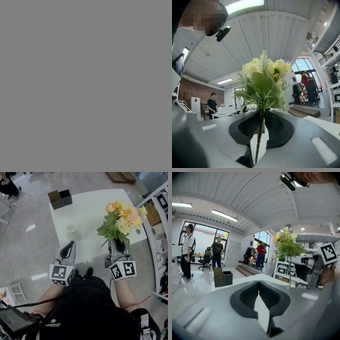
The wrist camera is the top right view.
distance camera point column 226, row 72
Report lengths in feet.
Answer: 8.7
From the camera's point of view, is point column 255, row 47 or point column 230, row 93 farther away?
Answer: point column 230, row 93
Compare the depth of point column 223, row 97 and point column 293, row 95; which is closer to the camera?
Answer: point column 293, row 95
Depth estimate for point column 223, row 64, please. Report lengths in feet.
Answer: 6.8
How much distance separates the camera from point column 300, row 46? Report lengths in feet.
Answer: 3.8
Calculate the distance from point column 300, row 46 to point column 223, row 64. Report lengths in feet.
Answer: 11.1
